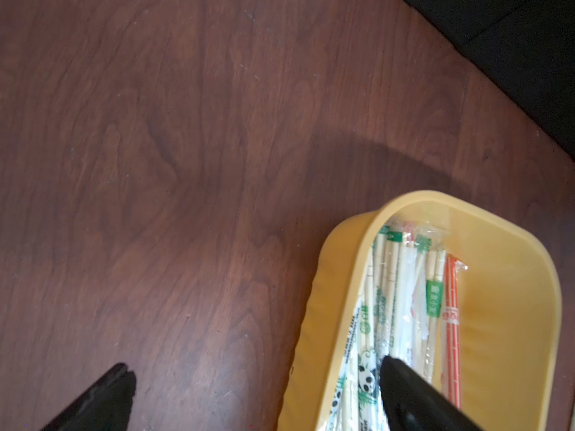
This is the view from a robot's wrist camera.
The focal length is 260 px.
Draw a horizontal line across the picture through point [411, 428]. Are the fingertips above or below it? above
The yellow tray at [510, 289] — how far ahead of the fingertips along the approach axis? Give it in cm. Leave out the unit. 8.9
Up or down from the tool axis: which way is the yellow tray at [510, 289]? down
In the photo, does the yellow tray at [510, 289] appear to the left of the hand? nope
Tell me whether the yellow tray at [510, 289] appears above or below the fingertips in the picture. above
